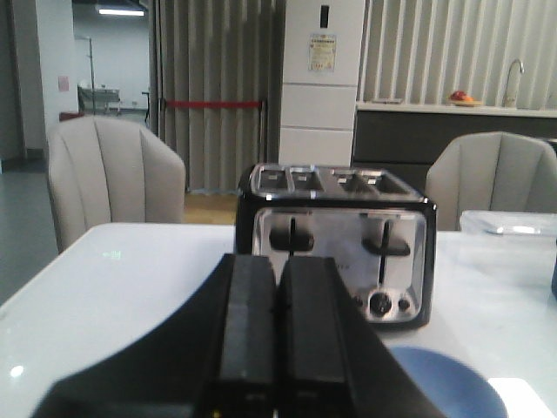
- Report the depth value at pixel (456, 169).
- 5.6 feet
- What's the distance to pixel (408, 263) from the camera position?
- 1.7 feet
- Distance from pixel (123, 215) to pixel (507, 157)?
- 4.9 feet
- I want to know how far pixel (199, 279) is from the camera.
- 2.2 feet
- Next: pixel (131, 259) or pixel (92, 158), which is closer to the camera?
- pixel (131, 259)
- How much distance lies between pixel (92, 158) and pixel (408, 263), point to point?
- 4.2 feet
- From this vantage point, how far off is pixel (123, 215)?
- 5.2 feet
